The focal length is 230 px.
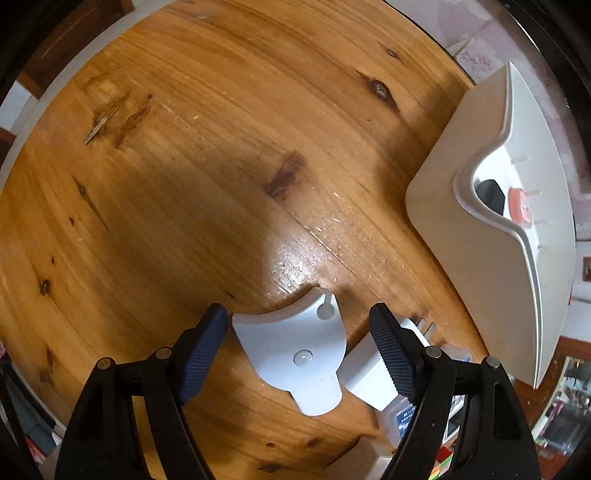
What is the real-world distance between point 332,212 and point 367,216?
23 mm

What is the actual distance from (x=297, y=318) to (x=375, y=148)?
0.12m

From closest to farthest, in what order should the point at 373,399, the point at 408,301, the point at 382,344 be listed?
the point at 382,344
the point at 373,399
the point at 408,301

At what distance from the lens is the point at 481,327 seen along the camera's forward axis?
150 millimetres

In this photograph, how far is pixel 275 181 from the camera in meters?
0.12

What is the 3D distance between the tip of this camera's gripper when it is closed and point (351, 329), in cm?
3.8

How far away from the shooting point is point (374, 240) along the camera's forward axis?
0.443 ft

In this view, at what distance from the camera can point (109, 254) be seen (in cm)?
9.9

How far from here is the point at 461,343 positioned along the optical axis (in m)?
0.16

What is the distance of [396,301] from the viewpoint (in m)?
0.14

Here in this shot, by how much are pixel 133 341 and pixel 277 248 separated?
107mm

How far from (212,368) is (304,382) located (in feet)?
0.18

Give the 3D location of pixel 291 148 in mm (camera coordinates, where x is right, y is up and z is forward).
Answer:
(-3, 57, 123)

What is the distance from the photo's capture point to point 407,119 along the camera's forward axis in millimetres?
143

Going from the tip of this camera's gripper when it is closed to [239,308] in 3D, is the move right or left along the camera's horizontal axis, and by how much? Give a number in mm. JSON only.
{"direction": "left", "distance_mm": 31}

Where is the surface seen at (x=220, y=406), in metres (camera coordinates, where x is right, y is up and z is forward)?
(-0.049, -0.103, 0.114)

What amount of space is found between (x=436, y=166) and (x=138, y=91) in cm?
20.3

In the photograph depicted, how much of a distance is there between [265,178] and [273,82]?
0.230ft

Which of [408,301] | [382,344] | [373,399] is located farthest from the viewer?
[408,301]

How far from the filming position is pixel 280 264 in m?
0.12

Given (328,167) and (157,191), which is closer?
(157,191)

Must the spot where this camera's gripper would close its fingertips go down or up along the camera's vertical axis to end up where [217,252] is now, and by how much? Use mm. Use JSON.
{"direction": "up", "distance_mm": 32}

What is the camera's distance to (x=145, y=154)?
0.339 feet

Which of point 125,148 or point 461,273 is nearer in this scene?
point 125,148

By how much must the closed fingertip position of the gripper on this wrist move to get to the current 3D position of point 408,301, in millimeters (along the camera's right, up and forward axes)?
(79, -3, 12)

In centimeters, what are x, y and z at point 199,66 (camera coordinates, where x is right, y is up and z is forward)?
(-6.6, 12.4, 10.7)
